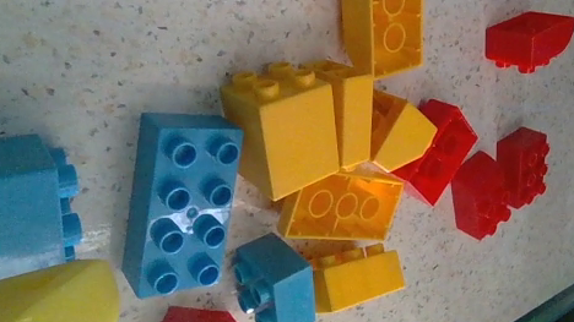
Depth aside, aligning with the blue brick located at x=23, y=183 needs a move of 8.6 cm to the left and 0.0 cm up.
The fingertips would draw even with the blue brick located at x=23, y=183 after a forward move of 3.3 cm.
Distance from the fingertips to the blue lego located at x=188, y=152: 9.1 cm.
